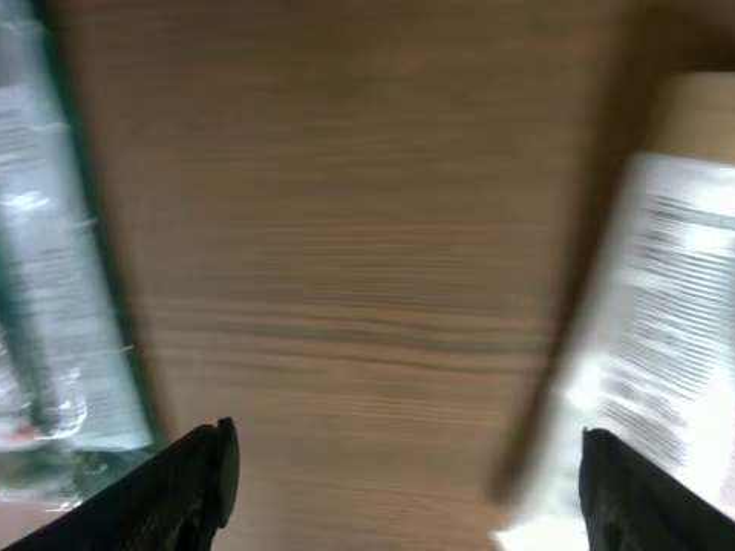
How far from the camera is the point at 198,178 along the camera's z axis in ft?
0.811

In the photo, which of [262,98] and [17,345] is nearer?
[262,98]

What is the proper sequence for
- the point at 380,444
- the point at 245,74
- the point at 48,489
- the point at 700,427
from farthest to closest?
the point at 48,489 → the point at 380,444 → the point at 245,74 → the point at 700,427

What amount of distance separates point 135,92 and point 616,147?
0.221m

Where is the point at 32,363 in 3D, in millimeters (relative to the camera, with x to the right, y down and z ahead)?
(-189, 50, 292)

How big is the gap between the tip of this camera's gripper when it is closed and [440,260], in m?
0.136

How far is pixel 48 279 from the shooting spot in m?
0.272

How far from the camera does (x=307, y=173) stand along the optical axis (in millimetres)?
230

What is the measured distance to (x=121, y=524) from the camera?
0.063m

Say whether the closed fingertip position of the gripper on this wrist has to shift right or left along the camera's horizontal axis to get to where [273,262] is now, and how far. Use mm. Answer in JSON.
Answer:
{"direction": "left", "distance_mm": 51}

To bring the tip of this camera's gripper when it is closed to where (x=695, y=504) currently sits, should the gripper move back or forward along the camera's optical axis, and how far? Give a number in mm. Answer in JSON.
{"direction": "back", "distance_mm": 32}

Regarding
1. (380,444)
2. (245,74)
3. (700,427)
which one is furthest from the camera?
(380,444)

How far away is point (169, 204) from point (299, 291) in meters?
0.080

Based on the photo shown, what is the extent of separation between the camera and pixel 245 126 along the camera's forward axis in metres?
0.234

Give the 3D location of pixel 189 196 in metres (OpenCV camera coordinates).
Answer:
(-0.088, -0.039, 0.251)

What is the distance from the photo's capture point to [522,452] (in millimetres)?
232

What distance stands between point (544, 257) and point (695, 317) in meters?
0.061

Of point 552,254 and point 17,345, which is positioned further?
point 17,345

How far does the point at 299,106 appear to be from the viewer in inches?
8.82

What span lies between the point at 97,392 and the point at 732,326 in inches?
12.15

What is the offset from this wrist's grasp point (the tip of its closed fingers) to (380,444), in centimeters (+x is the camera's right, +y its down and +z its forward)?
(0.2, 5.2, 15.9)

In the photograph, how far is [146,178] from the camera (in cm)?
25.6

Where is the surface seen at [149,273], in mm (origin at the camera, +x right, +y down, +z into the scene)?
(-115, -1, 269)

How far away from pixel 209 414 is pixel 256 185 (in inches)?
5.16

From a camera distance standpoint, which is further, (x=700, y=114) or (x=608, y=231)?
(x=608, y=231)

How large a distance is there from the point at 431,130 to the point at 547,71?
5.1 cm

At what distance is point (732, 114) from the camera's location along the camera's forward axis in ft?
0.546
